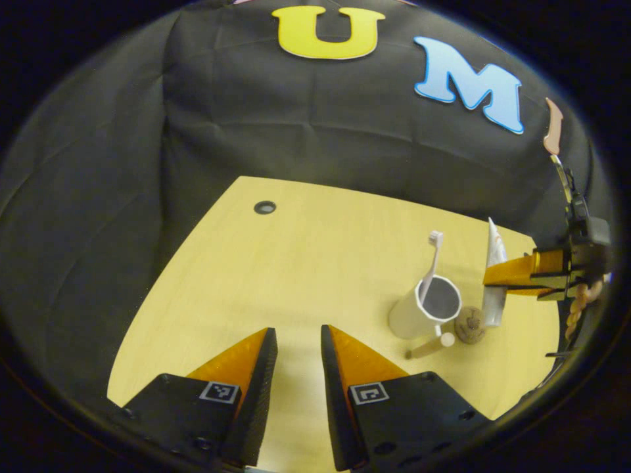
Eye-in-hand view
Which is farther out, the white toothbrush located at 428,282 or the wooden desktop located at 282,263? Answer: The wooden desktop, I'd say.
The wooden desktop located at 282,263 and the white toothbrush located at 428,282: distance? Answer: I'd say 25.7 centimetres.
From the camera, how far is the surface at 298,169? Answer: Looks like 61.2 centimetres.
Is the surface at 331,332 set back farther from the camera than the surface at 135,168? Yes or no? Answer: no
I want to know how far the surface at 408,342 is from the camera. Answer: 28.5 centimetres, roughly.
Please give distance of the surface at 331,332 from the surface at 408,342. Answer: About 24.3 centimetres, straight-line.
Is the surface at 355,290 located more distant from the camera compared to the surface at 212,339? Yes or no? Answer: yes
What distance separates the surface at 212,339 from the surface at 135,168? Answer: They're about 64.7 centimetres apart.
